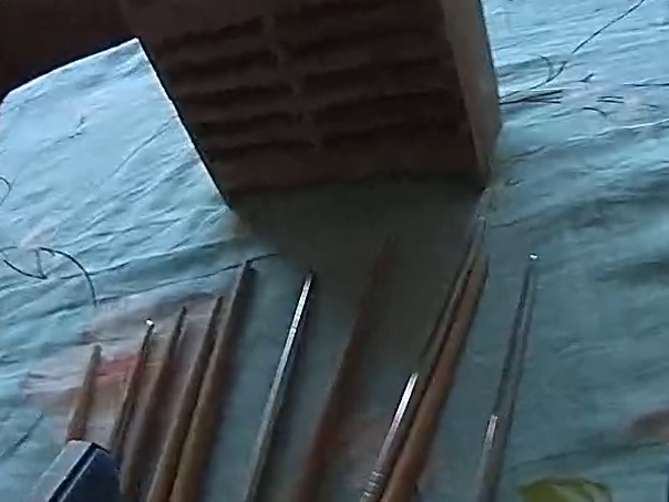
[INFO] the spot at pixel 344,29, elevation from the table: 8.1 centimeters.
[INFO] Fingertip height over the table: 6.9 centimeters.
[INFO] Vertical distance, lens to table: 17.7 centimeters.
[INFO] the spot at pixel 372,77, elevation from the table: 5.7 centimeters.
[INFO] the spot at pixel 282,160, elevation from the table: 2.1 centimeters.
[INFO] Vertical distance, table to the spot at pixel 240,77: 6.7 centimeters.
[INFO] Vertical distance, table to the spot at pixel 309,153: 2.3 centimeters.
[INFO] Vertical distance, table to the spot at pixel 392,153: 1.9 centimeters.
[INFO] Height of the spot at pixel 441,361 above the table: 0.0 centimeters.
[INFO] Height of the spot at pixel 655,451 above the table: 0.0 centimeters.
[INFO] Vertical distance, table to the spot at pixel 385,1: 9.0 centimeters.
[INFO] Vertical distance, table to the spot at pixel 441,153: 1.6 centimeters.
